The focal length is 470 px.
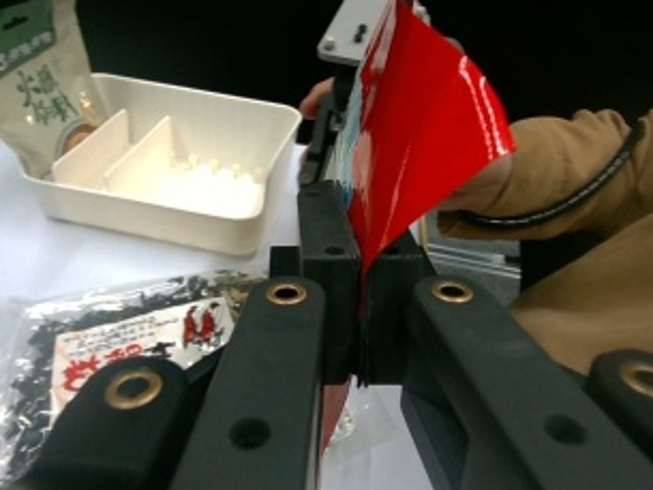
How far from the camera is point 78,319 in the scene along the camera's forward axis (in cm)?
33.3

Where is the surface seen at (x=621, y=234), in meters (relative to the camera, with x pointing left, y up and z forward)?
(-0.252, 0.009, 0.403)

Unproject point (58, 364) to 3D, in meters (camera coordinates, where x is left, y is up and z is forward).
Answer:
(0.176, -0.079, 0.297)

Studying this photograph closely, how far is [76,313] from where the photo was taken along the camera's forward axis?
339mm

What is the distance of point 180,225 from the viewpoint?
39.6 centimetres

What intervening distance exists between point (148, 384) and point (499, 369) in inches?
1.80

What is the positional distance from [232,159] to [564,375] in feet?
1.542

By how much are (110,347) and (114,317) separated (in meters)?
0.029

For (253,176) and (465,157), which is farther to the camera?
(253,176)

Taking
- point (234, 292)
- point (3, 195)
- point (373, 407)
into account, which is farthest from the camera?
point (3, 195)

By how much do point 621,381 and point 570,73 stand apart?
90.8 cm

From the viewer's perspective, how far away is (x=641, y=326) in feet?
1.107

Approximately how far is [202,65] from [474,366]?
2.994ft

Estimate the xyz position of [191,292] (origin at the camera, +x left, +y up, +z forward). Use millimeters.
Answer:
(105, -36, 357)

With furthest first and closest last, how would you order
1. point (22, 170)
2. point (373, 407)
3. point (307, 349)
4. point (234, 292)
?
point (22, 170) → point (234, 292) → point (373, 407) → point (307, 349)

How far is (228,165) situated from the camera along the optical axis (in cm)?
50.2

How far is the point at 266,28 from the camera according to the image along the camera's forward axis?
0.822 m

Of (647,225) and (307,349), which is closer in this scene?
(307,349)

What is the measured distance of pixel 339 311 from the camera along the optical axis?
8.8 cm

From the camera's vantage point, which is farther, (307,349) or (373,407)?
(373,407)

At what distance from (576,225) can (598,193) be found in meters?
0.037

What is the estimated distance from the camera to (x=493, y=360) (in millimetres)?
63

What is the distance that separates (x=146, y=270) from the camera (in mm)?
396
